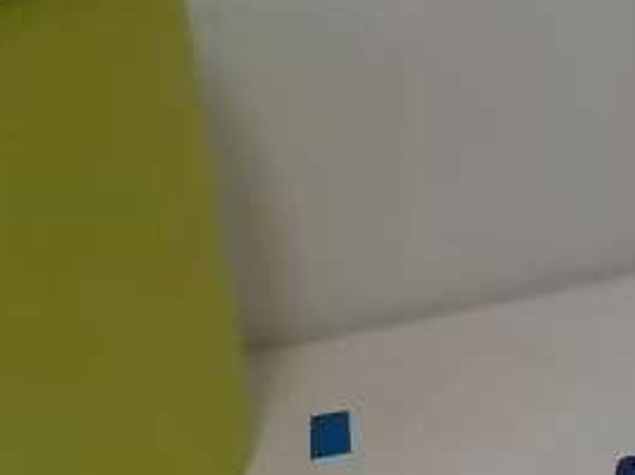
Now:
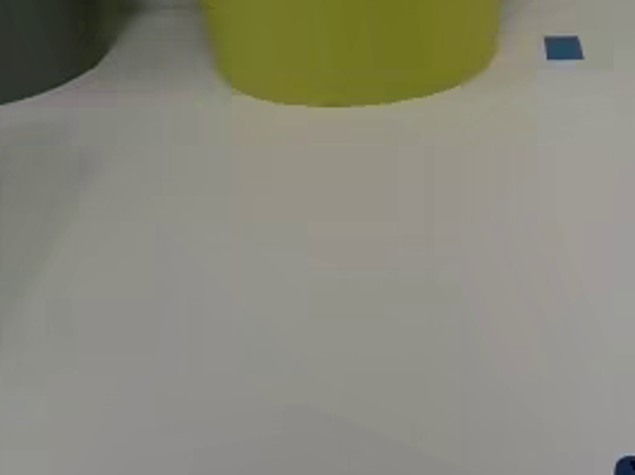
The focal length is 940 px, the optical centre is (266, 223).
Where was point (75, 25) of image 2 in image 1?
out of view
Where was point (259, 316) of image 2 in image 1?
out of view
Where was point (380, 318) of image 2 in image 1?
out of view
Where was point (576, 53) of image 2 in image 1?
[344, 438]
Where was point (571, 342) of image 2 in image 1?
out of view
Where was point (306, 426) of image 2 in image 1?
out of view
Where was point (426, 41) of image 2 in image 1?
out of view
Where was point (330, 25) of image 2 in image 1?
out of view
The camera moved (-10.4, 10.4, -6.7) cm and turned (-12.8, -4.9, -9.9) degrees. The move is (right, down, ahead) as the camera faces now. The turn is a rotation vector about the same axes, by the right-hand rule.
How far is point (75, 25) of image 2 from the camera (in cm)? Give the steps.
In image 1: out of view, so can't triangulate
Depth by eye ≈ 53.3 cm
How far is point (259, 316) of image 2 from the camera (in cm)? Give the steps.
In image 1: out of view, so can't triangulate
Depth by eye ≈ 31.9 cm
